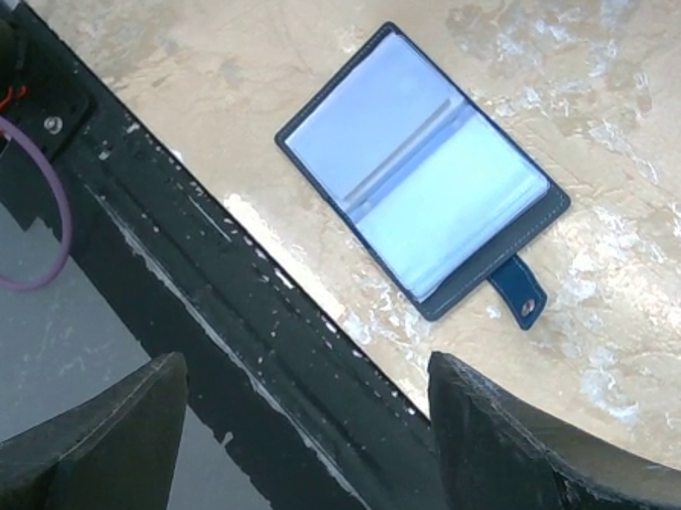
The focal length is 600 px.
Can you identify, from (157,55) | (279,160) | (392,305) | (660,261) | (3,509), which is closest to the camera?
(3,509)

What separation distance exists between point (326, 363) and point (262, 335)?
0.156 ft

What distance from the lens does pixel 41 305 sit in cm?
44.9

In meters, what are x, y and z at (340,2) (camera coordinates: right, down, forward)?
(-0.001, -0.162, 0.395)

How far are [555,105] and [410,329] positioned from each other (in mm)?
150

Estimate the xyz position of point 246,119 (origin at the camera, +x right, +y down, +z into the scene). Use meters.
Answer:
(-0.064, -0.091, 0.411)

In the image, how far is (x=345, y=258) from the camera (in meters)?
0.378

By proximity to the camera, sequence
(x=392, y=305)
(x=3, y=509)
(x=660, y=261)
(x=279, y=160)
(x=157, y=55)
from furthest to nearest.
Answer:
(x=157, y=55) → (x=279, y=160) → (x=392, y=305) → (x=660, y=261) → (x=3, y=509)

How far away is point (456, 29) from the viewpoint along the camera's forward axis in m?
0.368

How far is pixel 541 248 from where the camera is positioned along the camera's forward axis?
33.9 cm

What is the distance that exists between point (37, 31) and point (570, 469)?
53.1 cm

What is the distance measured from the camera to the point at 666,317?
31.5 cm

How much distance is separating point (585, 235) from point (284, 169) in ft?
0.615

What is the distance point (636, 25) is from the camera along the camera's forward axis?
1.098 ft

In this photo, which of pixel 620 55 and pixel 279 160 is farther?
pixel 279 160

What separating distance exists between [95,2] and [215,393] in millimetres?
317

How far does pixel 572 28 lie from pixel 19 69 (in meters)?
0.396

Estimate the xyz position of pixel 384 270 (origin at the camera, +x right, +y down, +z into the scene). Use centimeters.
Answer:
(2.6, 1.0, 36.2)

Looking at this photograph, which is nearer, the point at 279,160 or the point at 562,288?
the point at 562,288

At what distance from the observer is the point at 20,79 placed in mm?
466

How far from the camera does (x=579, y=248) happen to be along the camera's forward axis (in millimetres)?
333

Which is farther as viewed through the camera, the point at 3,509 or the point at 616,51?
the point at 616,51

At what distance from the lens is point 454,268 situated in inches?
13.49
